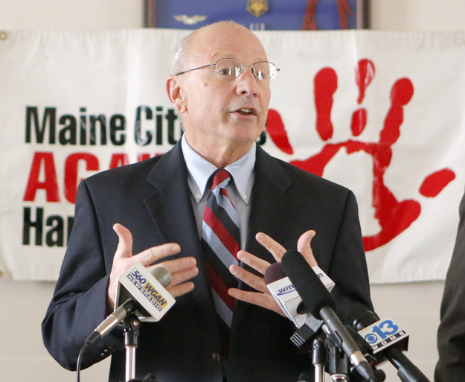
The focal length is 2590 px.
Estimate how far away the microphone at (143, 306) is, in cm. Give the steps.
Opposite edges: (135, 263), (92, 344)
Actual span across the line of sight ≈ 14.7 cm
Apparent span = √((135 - 92)² + (344 - 263)²) = 92 px
Distance from the camera = focal length · actual span / apparent span = 2590 · 14.7 / 92 = 413.8 cm
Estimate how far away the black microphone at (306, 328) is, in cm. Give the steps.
Opposite edges: (265, 272), (312, 338)
Actual span across the line of sight ≈ 12.9 cm
Apparent span = √((312 - 265)² + (338 - 272)²) = 81 px
Distance from the camera = focal length · actual span / apparent span = 2590 · 12.9 / 81 = 412.5 cm
